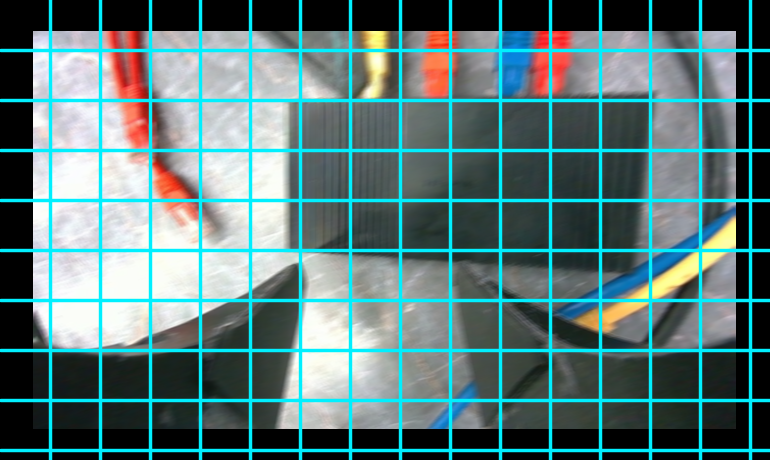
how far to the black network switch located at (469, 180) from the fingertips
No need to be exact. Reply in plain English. Around 2 inches to the black network switch located at (469, 180).
